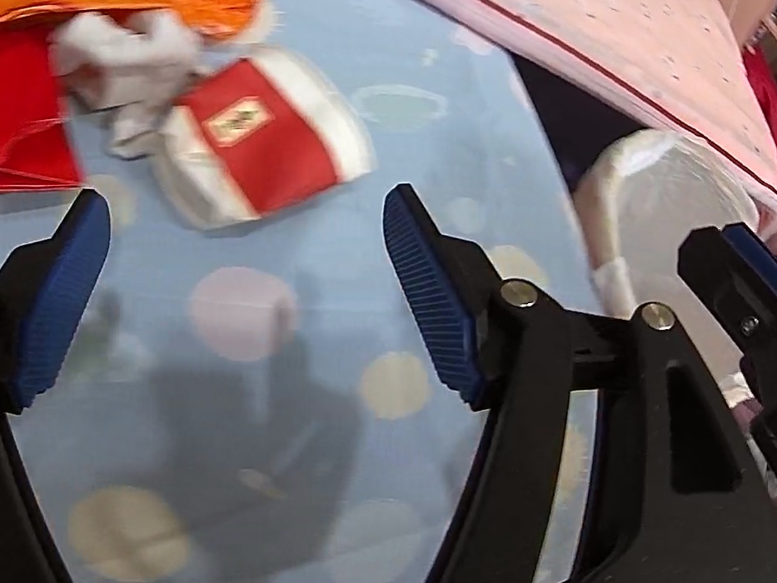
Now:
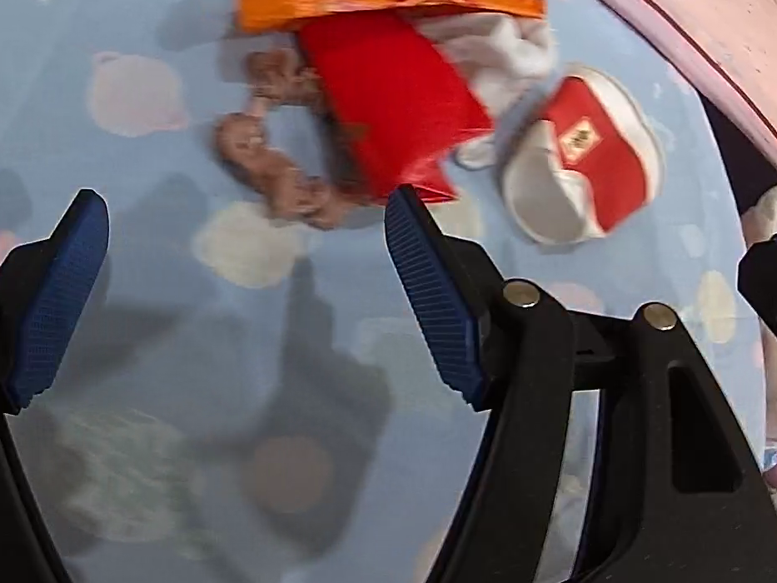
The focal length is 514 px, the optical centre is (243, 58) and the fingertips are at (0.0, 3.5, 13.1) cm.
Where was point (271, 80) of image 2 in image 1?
out of view
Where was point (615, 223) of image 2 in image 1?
[283, 202]
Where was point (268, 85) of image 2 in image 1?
out of view
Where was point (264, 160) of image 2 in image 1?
out of view
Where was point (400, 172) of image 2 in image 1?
out of view
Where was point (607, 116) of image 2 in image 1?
[279, 93]
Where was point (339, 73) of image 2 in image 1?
out of view
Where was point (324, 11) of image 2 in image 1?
out of view
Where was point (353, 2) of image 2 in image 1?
out of view
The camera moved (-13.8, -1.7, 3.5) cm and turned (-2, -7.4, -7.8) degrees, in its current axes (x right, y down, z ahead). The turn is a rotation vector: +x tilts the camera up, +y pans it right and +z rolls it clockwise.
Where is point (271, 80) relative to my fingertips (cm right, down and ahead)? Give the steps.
In image 1: out of view, so can't triangulate
Depth by eye: about 21.8 cm
Right of the camera = (x - centre x) * depth / focal length = (271 - 243) * 21.8 / 514 = 1.2 cm
Down from the camera = (y - centre y) * depth / focal length = (80 - 58) * 21.8 / 514 = 0.9 cm
Offset = (right, down, depth) - fingertips = (1.2, 0.9, 21.8) - (0.0, 3.5, 13.1) = (1.2, -2.6, 8.7) cm
If I closed now, would that point be between the fingertips? no
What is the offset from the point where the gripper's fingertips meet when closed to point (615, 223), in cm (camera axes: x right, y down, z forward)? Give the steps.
In image 1: (283, 202)
Lens distortion: too large to triangulate
Depth by eye: about 18.5 cm
Right of the camera: about 17.5 cm
Down from the camera: about 7.8 cm
Offset = (right, down, depth) - fingertips = (17.5, 7.8, 18.5) - (0.0, 3.5, 13.1) = (17.5, 4.3, 5.4) cm
If I closed now, would that point be between the fingertips? no
